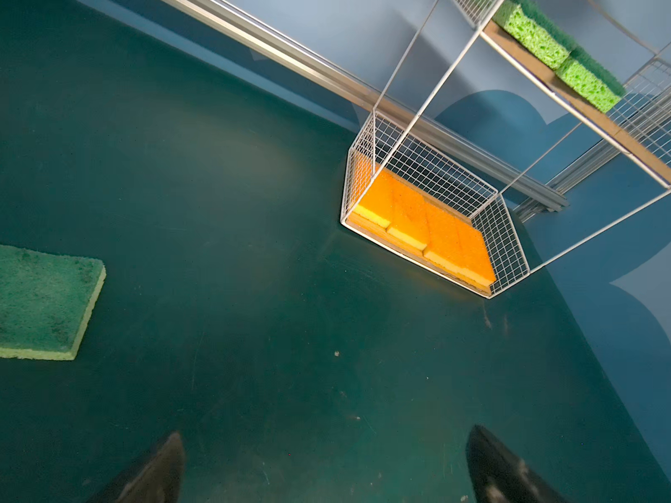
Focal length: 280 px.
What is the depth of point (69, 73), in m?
0.308
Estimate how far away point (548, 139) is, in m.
0.617
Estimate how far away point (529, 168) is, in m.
0.654
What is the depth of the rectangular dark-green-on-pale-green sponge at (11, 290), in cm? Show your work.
Real size ~ 7.3 cm
Edge pixels: (2, 356), (17, 248)
Size in pixels = sqrt((17 - 2)**2 + (356 - 248)**2) = 109 px
Distance from the camera = focal length * real size / size in pixels = 280 * 7.3 / 109 = 18.8 cm
